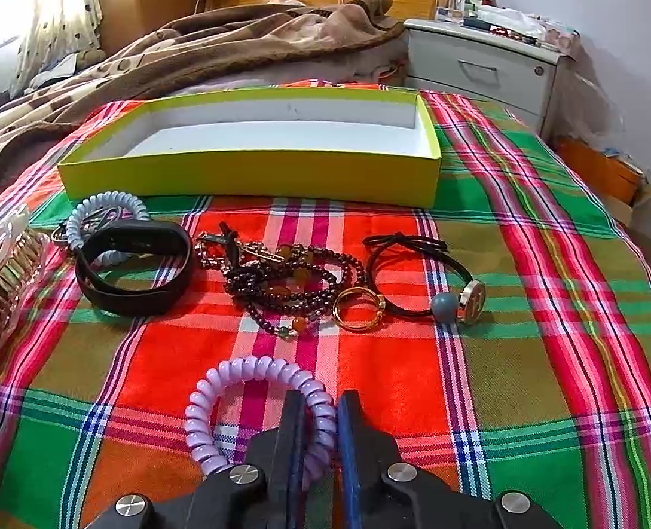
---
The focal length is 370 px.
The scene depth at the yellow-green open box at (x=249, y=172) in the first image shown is 214 mm.
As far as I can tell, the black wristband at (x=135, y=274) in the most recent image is 177 mm from the camera.
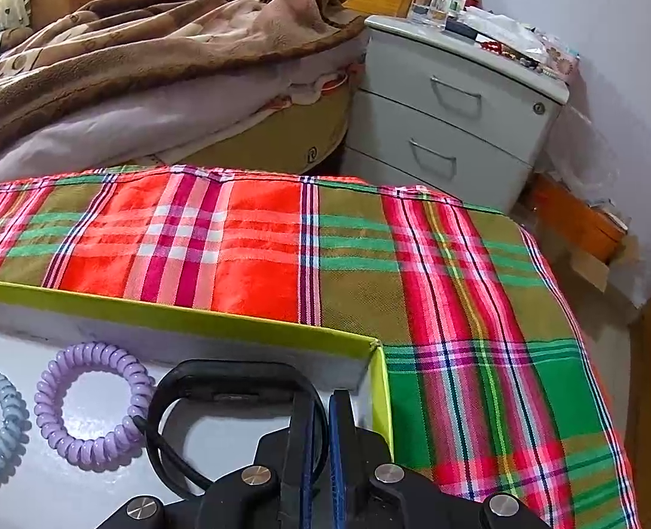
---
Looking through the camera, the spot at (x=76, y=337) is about 125 mm away.
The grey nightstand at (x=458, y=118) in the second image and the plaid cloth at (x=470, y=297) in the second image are 562 mm apart.
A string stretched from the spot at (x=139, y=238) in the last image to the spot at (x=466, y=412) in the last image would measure 180 mm.
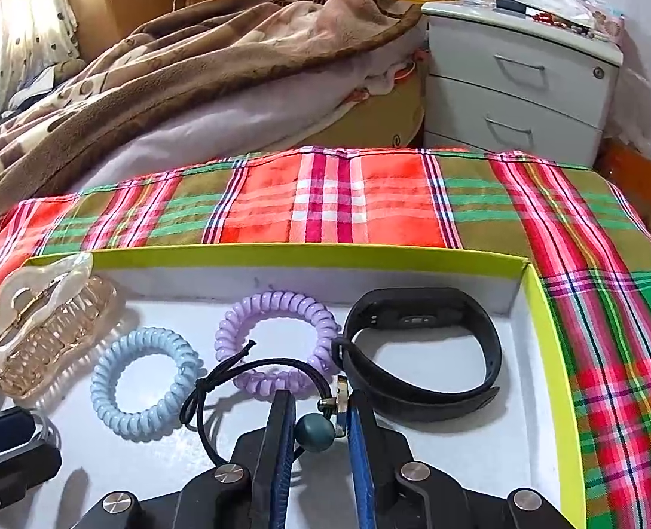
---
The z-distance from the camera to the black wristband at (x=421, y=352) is 145 mm.
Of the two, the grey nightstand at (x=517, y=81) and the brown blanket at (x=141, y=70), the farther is the brown blanket.
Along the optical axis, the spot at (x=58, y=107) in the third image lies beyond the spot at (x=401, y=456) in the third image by 662 mm.
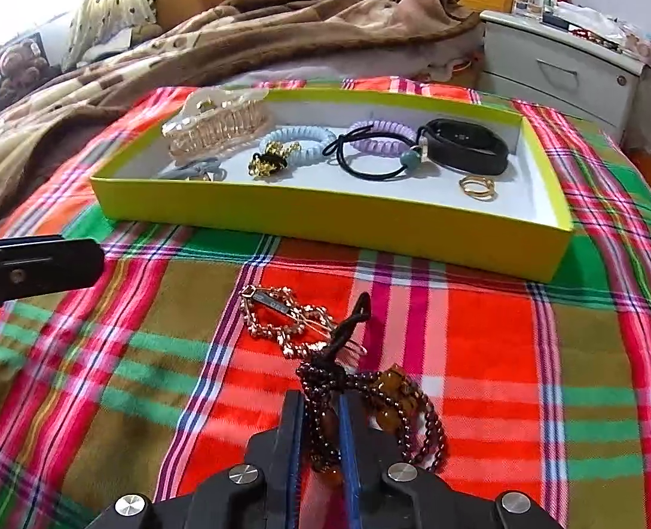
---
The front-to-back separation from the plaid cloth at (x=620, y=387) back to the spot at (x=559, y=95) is 543 mm.
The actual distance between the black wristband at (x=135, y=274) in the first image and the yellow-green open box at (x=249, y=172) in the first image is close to 89 mm.
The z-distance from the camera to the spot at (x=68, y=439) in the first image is 103 mm.
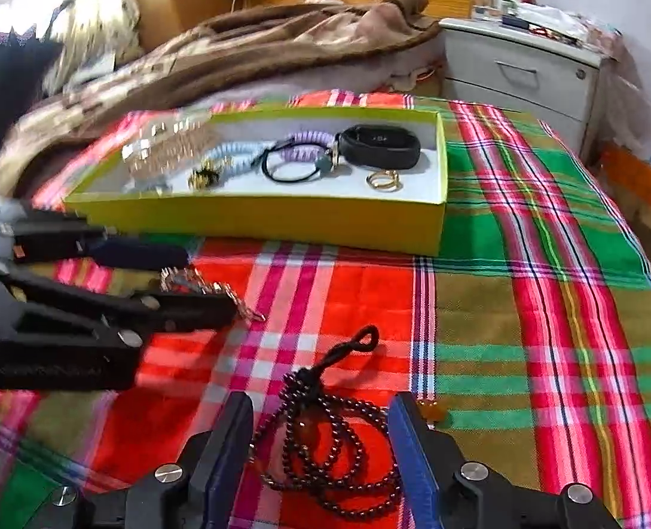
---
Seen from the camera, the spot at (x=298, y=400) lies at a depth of 137 mm.
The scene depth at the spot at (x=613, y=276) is 172 mm.
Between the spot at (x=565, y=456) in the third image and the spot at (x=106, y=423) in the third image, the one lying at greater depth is the spot at (x=106, y=423) in the third image.
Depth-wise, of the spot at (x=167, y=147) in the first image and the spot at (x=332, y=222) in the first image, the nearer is the spot at (x=332, y=222) in the first image.
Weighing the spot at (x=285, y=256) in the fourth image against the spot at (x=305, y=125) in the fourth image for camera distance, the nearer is the spot at (x=285, y=256) in the fourth image.
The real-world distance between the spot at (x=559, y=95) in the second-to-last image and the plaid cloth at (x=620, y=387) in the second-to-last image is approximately 814 mm.
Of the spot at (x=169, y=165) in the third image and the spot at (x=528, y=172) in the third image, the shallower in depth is the spot at (x=528, y=172) in the third image.
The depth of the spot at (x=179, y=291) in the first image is 158 mm.
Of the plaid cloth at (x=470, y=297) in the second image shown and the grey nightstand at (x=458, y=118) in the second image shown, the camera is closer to the plaid cloth.
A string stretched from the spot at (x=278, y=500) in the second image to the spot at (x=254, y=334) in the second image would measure 63 mm.
